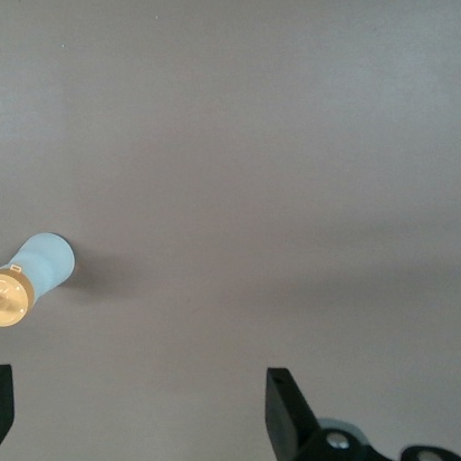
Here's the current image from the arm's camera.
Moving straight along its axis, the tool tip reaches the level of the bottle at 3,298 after 24 cm.
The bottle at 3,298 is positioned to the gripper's left.
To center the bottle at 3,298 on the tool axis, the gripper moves 14 cm left and 4 cm down.
